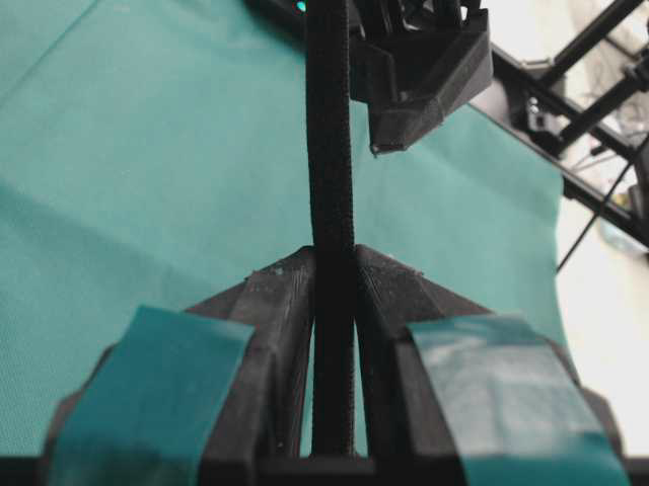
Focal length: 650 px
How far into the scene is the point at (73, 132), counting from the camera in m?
0.364
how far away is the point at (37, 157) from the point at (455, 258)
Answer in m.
0.307
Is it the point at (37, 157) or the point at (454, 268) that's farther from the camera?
point at (454, 268)
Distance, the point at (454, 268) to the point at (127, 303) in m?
0.262
